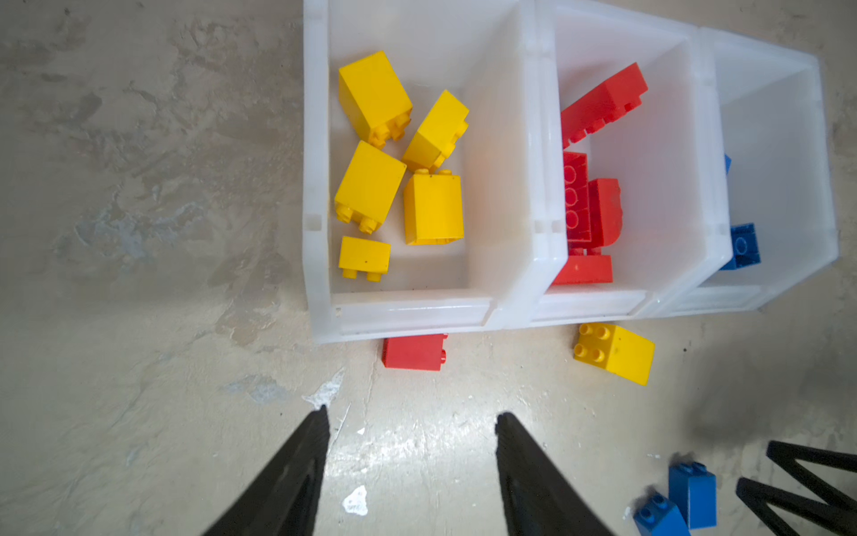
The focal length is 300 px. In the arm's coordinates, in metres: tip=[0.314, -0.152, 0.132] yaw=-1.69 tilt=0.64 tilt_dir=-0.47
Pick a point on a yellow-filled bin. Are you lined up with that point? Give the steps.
Yellow-filled bin: at (318, 139)
Going straight down, the gripper lands at: (376, 362)
Offset right in the picture ~ -0.037 m
Offset up in the picture ~ 0.104 m
Picture right, in the arm's axes = (cos(yaw), sin(yaw)) = (cos(-1.69), sin(-1.69)) = (-0.119, -0.993)
Picture up, in the arm's axes = (-sin(yaw), cos(yaw)) = (0.993, -0.119)
Move = offset right * picture right + offset up * picture up = -0.037 * (-0.119, -0.993) + 0.104 * (0.993, -0.119) = (0.108, 0.024) m
Target = tip + move = (0.314, -0.152) + (0.108, 0.024) = (0.422, -0.128) m
Length of the move = sqrt(0.108**2 + 0.024**2) = 0.111 m
Lined up (within 0.02 m)? 0.111 >= 0.02, so no
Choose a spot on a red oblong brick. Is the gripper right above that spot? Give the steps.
Red oblong brick: at (413, 353)
Going straight down, the gripper lands at: (376, 362)
Offset right in the picture ~ 0.022 m
Offset up in the picture ~ 0.007 m
Picture right, in the arm's axes = (cos(yaw), sin(yaw)) = (cos(-1.69), sin(-1.69)) = (-0.119, -0.993)
Picture up, in the arm's axes = (-sin(yaw), cos(yaw)) = (0.993, -0.119)
Move = offset right * picture right + offset up * picture up = 0.022 * (-0.119, -0.993) + 0.007 * (0.993, -0.119) = (0.004, -0.023) m
Target = tip + move = (0.314, -0.152) + (0.004, -0.023) = (0.318, -0.175) m
Length of the move = sqrt(0.004**2 + (-0.023)**2) = 0.023 m
Lined up (within 0.02 m)? 0.023 >= 0.02, so no
